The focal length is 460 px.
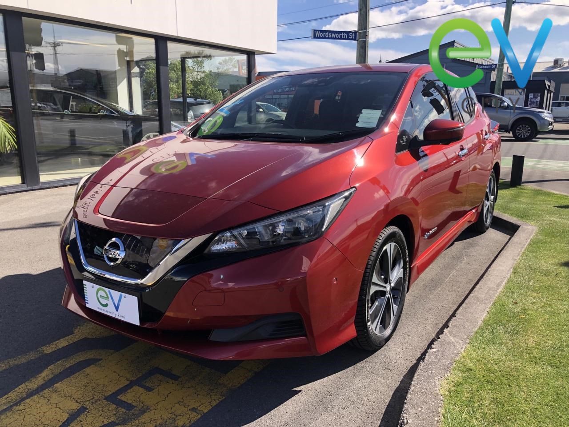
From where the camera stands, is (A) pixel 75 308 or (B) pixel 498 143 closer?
(A) pixel 75 308

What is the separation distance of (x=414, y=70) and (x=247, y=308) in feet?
7.71

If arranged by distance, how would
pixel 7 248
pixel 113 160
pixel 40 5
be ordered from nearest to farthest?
pixel 113 160, pixel 7 248, pixel 40 5

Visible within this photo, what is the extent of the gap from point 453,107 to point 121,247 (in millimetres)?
3106

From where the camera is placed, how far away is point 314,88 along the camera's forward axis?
11.4 feet

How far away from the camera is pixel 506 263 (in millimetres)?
3912

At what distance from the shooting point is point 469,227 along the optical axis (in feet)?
17.5

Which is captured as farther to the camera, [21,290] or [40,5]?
[40,5]

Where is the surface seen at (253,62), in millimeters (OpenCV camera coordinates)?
(-841, -4094, 12438)

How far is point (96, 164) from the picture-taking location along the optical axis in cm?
955

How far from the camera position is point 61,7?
736 centimetres

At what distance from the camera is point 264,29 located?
1214cm

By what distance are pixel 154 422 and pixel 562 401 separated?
1.92 m

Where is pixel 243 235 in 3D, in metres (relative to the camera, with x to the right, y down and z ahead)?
(-0.19, 0.10, 2.10)

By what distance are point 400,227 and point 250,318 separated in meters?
1.23

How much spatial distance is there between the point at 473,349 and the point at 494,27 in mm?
2168

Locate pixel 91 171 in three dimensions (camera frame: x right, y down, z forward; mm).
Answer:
(-3931, -864, 9305)

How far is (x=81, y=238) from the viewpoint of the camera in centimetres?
242

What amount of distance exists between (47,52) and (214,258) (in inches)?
300

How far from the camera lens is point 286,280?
6.68 feet

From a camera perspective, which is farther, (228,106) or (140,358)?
(228,106)

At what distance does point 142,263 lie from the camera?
2.14 m

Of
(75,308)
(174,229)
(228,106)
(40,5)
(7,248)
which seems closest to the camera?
(174,229)
